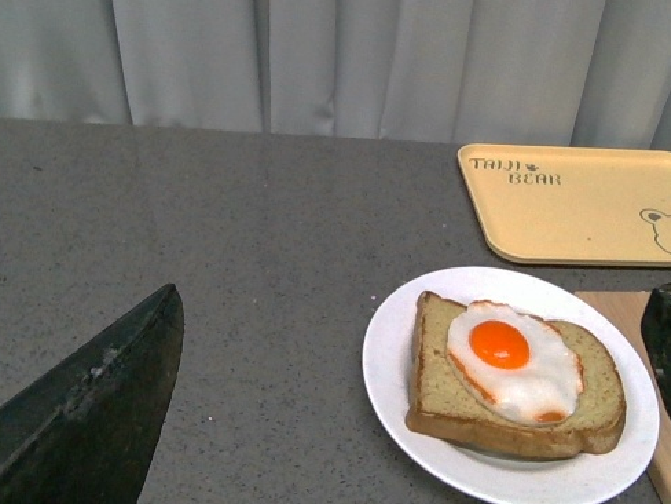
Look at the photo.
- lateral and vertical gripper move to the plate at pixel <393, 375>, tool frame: right: 1.6 cm; down: 22.5 cm
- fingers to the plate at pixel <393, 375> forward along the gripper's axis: 19.4 cm
